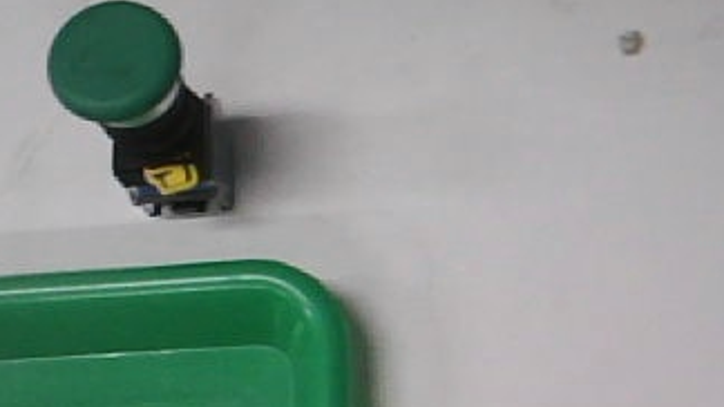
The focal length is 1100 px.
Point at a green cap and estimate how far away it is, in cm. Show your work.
Location: (117, 57)
Endpoints: (50, 61), (179, 61)
Span in pixels = 179 - 50 = 129 px
Actual span: about 3.6 cm
Distance from the camera = focal length * actual span / span in pixels = 1100 * 3.6 / 129 = 30.7 cm
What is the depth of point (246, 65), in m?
0.397
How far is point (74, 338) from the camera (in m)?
0.354
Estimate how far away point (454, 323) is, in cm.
35.8
